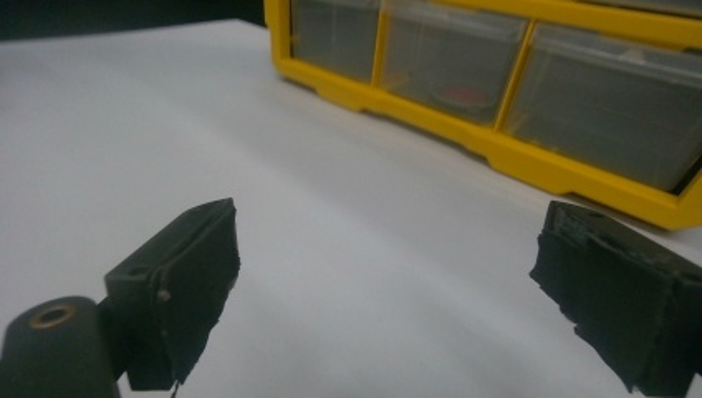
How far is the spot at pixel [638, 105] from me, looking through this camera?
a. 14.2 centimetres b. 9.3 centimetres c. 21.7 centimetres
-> c.
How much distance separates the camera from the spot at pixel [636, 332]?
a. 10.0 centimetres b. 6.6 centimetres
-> b.
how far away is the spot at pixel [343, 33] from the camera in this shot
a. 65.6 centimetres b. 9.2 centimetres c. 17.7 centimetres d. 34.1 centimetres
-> d.
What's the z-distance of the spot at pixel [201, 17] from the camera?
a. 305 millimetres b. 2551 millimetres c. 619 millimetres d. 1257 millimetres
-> c.
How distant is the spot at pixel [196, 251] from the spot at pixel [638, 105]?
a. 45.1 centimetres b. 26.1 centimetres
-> b.
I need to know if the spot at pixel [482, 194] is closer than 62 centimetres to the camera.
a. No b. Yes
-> b.
